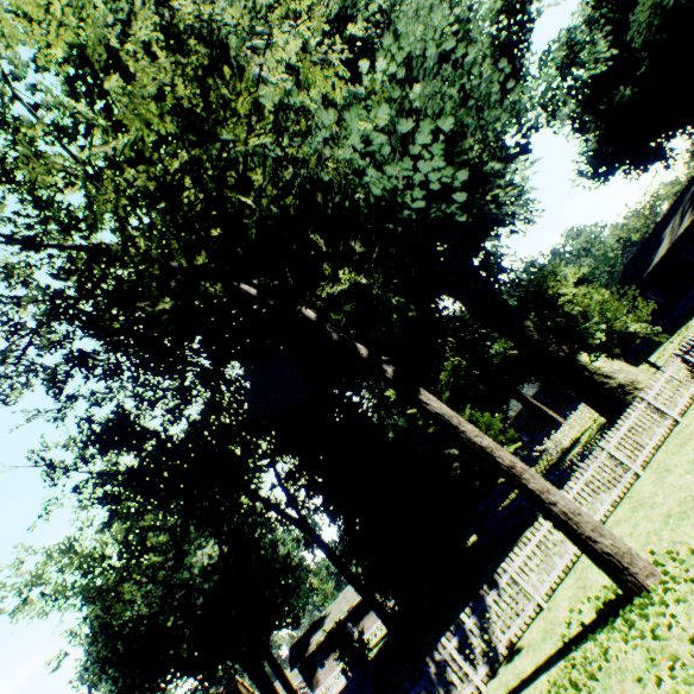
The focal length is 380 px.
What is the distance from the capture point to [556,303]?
59.7 ft

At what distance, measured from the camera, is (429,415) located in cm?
886

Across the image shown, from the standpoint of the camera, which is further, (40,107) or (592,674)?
(40,107)

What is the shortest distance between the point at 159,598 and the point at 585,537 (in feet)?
125

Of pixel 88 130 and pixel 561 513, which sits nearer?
pixel 561 513

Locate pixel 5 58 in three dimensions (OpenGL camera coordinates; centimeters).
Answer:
(-1215, 1023, -1316)

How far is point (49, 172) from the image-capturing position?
8.58 m

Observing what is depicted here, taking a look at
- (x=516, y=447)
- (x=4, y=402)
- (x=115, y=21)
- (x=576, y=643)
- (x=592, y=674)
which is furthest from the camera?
(x=516, y=447)

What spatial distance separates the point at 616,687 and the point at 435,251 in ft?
56.9

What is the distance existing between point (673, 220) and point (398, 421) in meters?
45.7

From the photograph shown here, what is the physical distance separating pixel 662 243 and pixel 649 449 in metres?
29.2

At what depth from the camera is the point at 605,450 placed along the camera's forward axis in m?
12.2

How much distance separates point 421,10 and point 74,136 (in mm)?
22551

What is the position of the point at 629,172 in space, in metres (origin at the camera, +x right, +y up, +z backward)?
(32.10, 19.82, -44.32)

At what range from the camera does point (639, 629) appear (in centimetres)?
611

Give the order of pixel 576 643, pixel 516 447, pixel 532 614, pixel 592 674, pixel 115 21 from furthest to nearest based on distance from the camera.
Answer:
pixel 516 447
pixel 115 21
pixel 532 614
pixel 576 643
pixel 592 674

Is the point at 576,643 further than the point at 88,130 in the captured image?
No

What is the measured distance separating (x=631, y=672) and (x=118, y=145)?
1313 centimetres

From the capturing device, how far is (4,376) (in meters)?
11.6

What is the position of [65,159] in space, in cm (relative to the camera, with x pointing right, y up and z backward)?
(-693, 461, -917)

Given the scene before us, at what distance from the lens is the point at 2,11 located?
5081mm

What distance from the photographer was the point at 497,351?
169 ft

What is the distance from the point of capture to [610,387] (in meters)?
19.6
